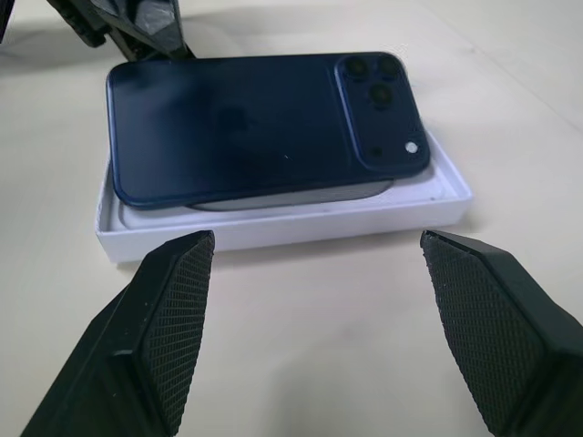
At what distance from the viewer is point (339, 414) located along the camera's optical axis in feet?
0.393

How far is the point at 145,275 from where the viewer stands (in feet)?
0.230

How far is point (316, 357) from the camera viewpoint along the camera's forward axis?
0.427ft

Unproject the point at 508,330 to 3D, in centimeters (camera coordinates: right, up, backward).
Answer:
(4.0, -2.0, -6.4)

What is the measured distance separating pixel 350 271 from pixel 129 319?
112 mm

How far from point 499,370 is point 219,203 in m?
0.127

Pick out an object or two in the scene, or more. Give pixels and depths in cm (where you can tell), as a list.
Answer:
- phone (245, 123)
- white box (272, 224): 15.5 cm

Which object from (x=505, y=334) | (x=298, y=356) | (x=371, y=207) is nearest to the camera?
(x=505, y=334)

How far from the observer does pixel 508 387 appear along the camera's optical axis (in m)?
0.064

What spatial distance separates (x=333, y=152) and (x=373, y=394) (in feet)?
0.358

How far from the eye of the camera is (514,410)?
0.062 meters

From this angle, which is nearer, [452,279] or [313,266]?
[452,279]

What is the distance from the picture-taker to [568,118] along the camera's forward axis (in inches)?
9.68

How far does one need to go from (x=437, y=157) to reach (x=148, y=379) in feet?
0.612

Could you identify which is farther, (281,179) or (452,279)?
(281,179)

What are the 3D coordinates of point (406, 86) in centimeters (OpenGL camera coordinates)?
(6.5, 7.1, -19.4)

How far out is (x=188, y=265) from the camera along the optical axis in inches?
3.09

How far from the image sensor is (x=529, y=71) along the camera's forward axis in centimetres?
28.6
